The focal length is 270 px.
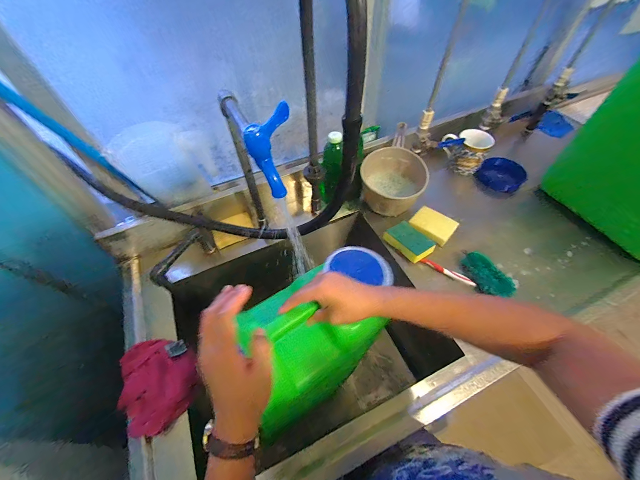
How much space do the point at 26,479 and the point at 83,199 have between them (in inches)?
20.25

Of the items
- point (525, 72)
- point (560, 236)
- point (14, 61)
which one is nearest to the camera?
point (14, 61)

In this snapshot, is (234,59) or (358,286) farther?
(234,59)

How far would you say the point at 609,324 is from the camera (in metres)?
1.389

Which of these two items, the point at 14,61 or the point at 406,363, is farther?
the point at 406,363

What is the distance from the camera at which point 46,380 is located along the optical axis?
0.537m

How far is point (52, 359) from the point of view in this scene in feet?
1.891

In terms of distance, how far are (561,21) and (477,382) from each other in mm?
1030

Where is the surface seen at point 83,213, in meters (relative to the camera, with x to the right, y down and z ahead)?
(-0.531, -0.059, 0.606)

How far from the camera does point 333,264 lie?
1.529 ft

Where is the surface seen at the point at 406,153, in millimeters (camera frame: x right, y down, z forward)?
(240, -241, 752)

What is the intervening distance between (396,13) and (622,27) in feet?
3.422

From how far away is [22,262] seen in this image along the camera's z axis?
0.583 metres

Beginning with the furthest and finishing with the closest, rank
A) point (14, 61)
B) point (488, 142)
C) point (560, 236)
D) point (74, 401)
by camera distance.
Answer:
point (488, 142) → point (560, 236) → point (74, 401) → point (14, 61)

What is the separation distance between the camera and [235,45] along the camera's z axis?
1.911ft

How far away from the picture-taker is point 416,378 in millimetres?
800

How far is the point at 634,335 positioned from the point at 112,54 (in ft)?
7.565

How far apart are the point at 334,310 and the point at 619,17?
4.457ft

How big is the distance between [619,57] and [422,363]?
49.10 inches

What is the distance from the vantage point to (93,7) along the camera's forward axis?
0.478 meters

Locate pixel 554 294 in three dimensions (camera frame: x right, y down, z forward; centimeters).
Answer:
(51.2, 11.9, 59.0)

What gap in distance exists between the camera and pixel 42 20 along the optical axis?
1.511 ft

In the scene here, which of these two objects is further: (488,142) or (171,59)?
(488,142)
